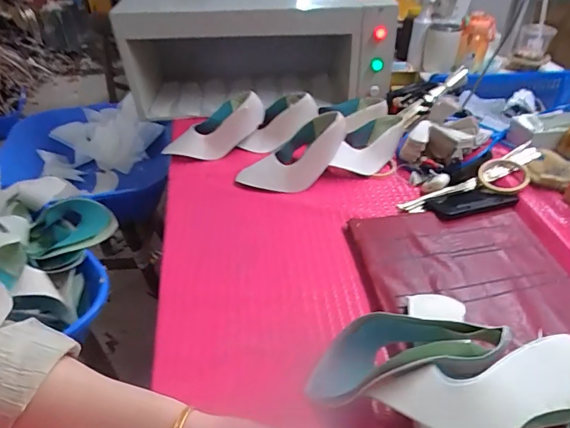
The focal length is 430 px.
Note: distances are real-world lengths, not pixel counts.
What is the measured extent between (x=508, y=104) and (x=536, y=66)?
31.9 centimetres

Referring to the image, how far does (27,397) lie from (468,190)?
0.83 metres

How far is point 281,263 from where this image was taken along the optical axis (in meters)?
0.75

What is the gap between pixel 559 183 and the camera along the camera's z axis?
819 mm

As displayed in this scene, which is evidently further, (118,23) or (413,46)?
(413,46)

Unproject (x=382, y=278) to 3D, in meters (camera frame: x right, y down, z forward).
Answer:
(0.155, 0.102, 0.685)

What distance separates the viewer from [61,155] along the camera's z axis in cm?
162.3

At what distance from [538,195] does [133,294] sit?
1354 mm

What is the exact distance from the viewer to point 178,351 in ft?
2.15

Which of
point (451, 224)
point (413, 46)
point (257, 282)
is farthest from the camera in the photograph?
point (413, 46)

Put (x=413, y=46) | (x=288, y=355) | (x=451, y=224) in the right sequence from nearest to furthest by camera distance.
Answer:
(x=288, y=355)
(x=451, y=224)
(x=413, y=46)

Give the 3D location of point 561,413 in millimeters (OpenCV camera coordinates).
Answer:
(281, 202, 438)

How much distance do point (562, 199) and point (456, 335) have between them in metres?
0.44

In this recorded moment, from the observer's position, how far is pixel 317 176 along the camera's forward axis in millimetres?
907

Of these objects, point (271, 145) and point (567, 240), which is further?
point (271, 145)

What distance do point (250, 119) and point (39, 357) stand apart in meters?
0.73

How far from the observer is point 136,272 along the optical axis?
1.62 m

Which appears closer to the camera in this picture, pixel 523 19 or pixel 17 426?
pixel 17 426

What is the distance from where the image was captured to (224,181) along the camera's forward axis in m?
0.94

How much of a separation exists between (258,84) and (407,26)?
0.47 meters

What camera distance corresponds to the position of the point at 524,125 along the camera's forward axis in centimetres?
95.7

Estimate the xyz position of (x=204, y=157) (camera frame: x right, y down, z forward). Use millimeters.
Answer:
(-191, -132, 1020)

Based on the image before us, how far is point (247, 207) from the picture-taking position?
90.8cm
